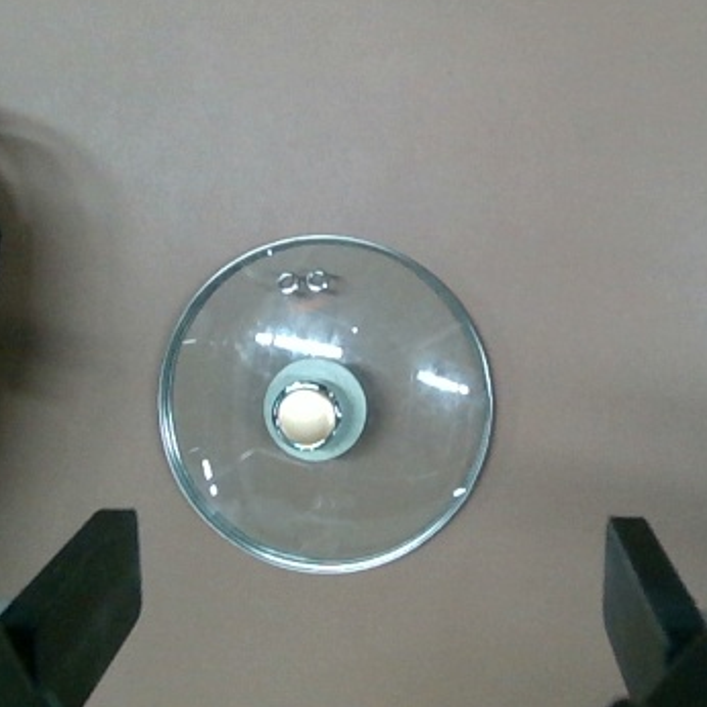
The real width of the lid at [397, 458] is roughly 24.3 centimeters.
